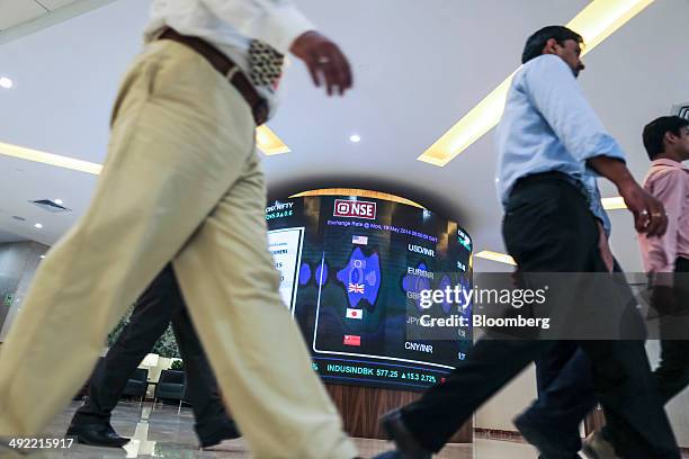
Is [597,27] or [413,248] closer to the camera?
[597,27]

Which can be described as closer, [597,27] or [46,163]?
[597,27]

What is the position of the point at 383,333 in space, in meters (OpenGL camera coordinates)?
(0.46, -1.24, -5.72)

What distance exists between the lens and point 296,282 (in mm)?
6004

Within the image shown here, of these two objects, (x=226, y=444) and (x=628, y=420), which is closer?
(x=628, y=420)

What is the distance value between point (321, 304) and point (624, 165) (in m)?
4.78

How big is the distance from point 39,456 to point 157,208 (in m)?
0.61

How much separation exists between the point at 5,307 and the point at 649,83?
1293 cm

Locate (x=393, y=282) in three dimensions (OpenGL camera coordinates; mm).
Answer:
(605, -661, -5949)

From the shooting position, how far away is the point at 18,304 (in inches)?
430

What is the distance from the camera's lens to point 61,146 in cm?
636

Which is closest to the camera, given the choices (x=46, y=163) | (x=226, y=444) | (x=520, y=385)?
(x=226, y=444)

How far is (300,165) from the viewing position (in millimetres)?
6477

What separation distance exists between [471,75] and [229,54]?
13.0 feet

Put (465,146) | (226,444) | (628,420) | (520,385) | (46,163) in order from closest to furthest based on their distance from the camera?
(628,420) → (226,444) → (465,146) → (46,163) → (520,385)

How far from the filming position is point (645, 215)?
1197mm

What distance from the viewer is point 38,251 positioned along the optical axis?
37.1 ft

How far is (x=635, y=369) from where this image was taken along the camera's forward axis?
123 centimetres

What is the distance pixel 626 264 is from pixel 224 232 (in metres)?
10.2

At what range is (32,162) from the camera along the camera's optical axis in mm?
6863

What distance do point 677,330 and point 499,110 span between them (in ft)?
12.0

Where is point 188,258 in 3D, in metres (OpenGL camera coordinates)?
(-0.30, -0.05, -0.92)

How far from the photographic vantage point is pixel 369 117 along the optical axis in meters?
5.28
